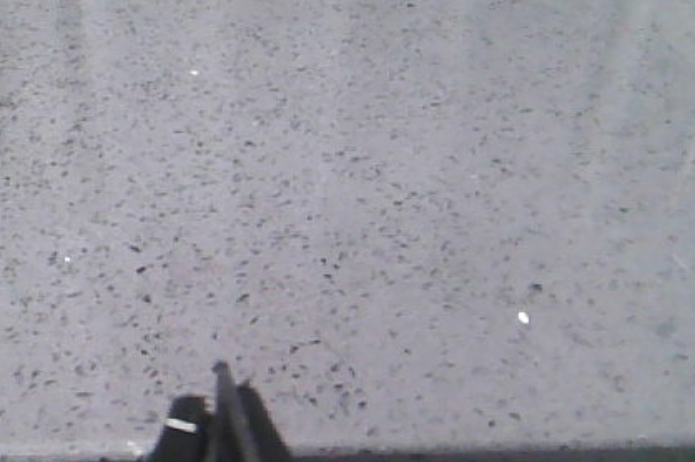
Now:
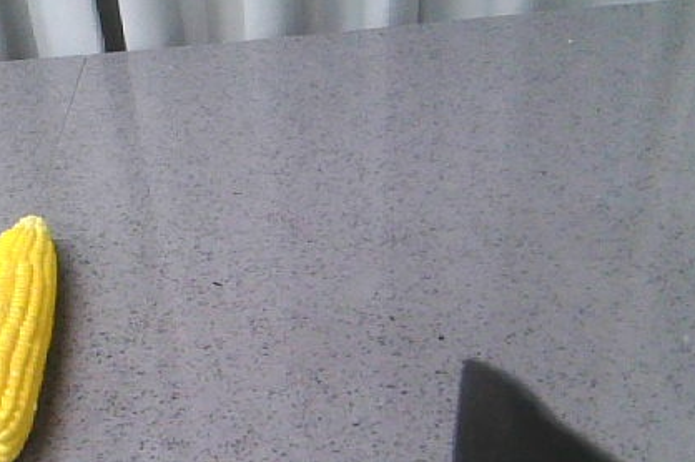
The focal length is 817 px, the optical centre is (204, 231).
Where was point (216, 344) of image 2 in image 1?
[132, 9]
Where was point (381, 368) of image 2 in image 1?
[336, 27]
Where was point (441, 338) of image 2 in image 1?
[410, 5]
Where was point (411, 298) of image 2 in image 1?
out of view
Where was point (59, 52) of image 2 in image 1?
out of view
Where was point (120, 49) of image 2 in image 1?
out of view
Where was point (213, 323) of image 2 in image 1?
out of view
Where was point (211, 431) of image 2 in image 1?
[117, 73]
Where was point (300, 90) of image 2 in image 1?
out of view
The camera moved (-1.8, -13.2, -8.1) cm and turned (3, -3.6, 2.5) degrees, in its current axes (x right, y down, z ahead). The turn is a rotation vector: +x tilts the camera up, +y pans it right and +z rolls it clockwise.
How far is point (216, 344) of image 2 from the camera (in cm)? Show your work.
In image 1: (132, 9)
Lens distortion: small
Corrected for the turn = (132, 9) rotated by (-3, 3.6, -2.5) degrees = (176, 57)
Parallax in y = 57 - 344 = -287 px
Pixels from centre = 57 - 231 = -174 px
Depth = (focal length * move down - pixels from centre * move ahead) / parallax = (817 * (-13.2) - (-174) * (-8.1)) / (-287) = (-10784.4 - 1409.4) / (-287) = -12193.8 / (-287) = 42.5 cm
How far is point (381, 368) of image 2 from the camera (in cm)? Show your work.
In image 1: (336, 27)
Lens distortion: small
Corrected for the turn = (336, 27) rotated by (-3, 3.6, -2.5) degrees = (379, 63)
Parallax in y = 63 - 368 = -305 px
Pixels from centre = 63 - 231 = -168 px
Depth = (focal length * move down - pixels from centre * move ahead) / parallax = (817 * (-13.2) - (-168) * (-8.1)) / (-305) = (-10784.4 - 1360.8) / (-305) = -12145.2 / (-305) = 39.8 cm
